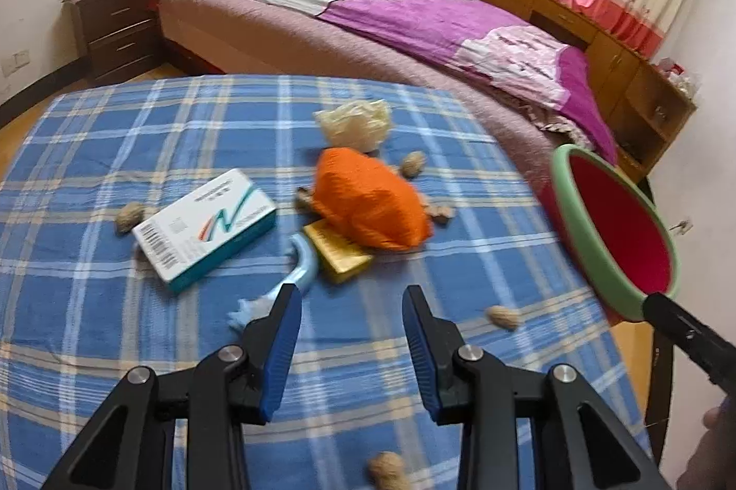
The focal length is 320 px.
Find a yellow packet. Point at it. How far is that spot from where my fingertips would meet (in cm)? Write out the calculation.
Where the fingertips would meet: at (355, 294), depth ~ 13.1 cm
Yellow packet: at (337, 255), depth ~ 19.9 cm
Ahead = object depth - fingertip depth = 19.9 - 13.1 = 6.8 cm
Right of the fingertips ~ -1.1 cm
Down from the fingertips ~ -0.7 cm
Total distance = sqrt(ahead**2 + right**2 + down**2) = sqrt(6.8**2 + (-1.1)**2 + (-0.7)**2) = 6.9 cm
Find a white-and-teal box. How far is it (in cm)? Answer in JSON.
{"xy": [206, 229], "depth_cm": 18.6}
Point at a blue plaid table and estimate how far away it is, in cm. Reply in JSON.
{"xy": [99, 158], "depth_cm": 22.1}
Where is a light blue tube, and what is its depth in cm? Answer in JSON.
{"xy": [306, 267], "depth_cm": 19.1}
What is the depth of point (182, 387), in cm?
6.7
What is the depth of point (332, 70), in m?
0.81
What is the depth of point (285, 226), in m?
0.23
